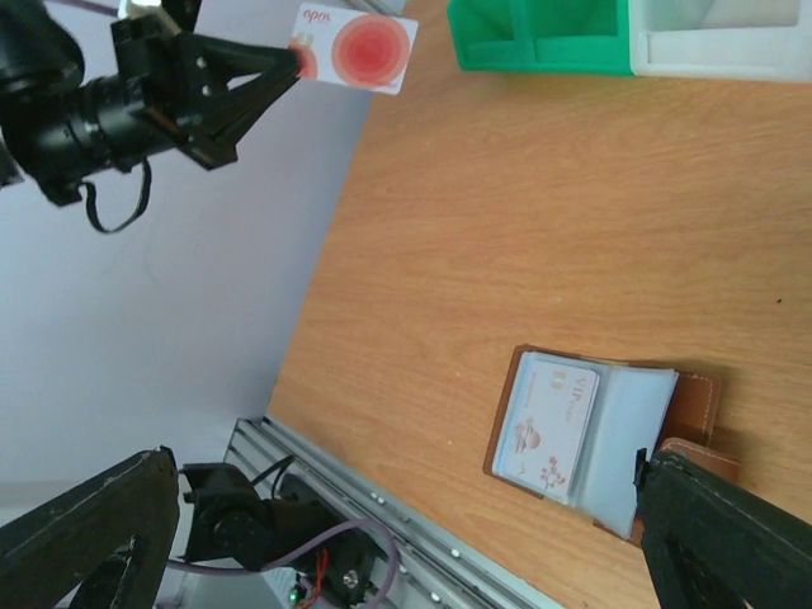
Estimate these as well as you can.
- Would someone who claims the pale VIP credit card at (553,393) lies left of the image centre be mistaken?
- Yes.
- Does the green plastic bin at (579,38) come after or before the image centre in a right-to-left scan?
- Before.
